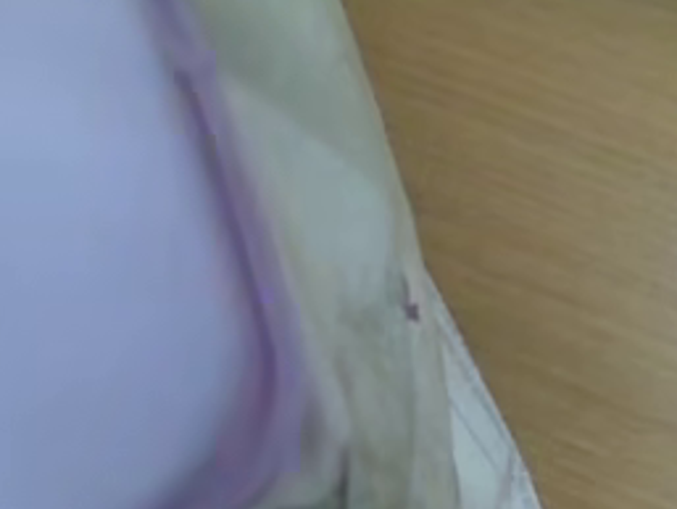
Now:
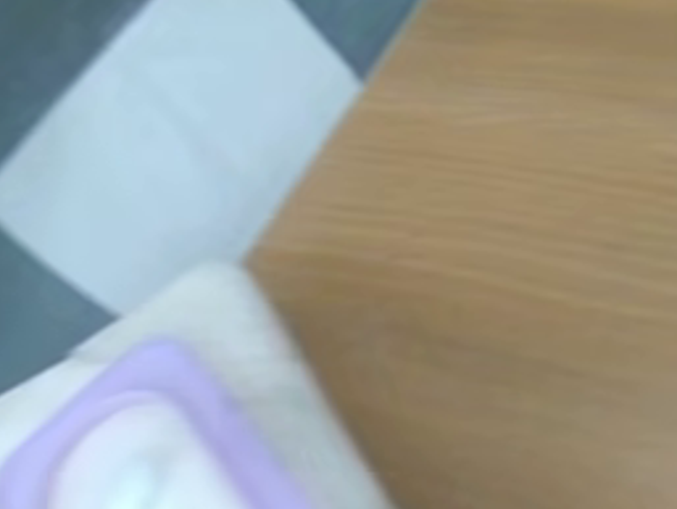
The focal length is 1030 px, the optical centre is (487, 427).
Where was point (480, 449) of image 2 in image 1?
[515, 52]
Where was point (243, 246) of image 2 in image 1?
out of view
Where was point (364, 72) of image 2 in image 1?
out of view
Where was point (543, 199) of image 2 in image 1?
out of view
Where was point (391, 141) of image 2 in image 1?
out of view
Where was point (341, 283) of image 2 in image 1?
out of view
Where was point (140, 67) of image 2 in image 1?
out of view
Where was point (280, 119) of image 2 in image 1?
out of view
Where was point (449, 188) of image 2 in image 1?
out of view
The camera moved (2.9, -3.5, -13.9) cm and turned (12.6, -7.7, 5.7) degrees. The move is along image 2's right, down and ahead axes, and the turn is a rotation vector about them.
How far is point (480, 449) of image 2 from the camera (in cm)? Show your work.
In image 1: (515, 52)
Lens distortion: small
Corrected for the turn = (515, 52) rotated by (-12.6, 7.7, -5.7) degrees = (625, 283)
Shift in y = 283 - 449 = -166 px
Pixels from centre = 283 - 427 = -144 px
Depth = (focal length * move down - pixels from centre * move ahead) / shift = (1030 * (-3.5) - (-144) * (-13.9)) / (-166) = (-3605 - 2001.6) / (-166) = -5606.6 / (-166) = 33.8 cm
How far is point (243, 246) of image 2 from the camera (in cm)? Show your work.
In image 1: out of view, so can't triangulate
Estimated depth: about 41.5 cm
